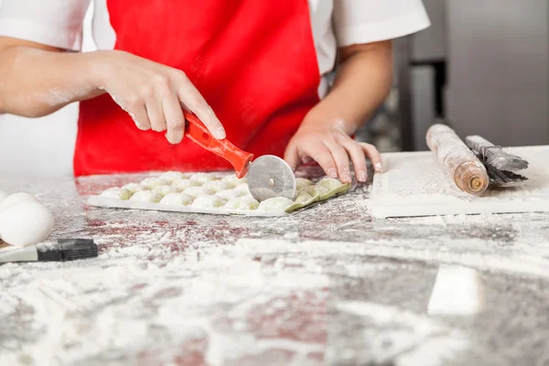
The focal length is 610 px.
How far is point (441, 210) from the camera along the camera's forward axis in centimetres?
85

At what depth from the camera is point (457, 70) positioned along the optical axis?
3.10 m

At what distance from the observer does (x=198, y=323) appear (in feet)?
1.70

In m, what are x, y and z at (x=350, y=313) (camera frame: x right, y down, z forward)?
(0.06, 0.11, 0.51)

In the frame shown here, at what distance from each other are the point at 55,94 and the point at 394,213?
0.79m

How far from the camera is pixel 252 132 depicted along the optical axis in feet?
4.59

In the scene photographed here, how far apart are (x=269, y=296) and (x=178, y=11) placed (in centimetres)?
91

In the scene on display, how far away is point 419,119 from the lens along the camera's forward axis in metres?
3.08

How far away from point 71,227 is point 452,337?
639 millimetres

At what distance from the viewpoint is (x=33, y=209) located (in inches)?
31.3

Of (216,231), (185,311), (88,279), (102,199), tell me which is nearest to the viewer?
(185,311)

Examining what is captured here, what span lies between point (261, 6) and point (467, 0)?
6.60 ft

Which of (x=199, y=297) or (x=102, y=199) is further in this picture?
(x=102, y=199)

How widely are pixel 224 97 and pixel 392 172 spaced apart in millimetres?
443

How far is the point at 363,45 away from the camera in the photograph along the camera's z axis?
1.55 metres

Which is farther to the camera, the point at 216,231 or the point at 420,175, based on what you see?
the point at 420,175

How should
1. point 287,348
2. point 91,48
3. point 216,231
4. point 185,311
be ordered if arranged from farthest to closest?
point 91,48 > point 216,231 > point 185,311 > point 287,348

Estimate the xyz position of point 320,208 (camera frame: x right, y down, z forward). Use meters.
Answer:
(0.07, 0.04, 0.95)

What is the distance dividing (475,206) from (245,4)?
74 cm

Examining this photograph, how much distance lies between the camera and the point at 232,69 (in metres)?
1.37

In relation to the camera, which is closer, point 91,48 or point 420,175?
point 420,175

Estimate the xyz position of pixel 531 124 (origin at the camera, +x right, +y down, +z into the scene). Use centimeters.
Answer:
(127, -29, 305)

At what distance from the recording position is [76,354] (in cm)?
47
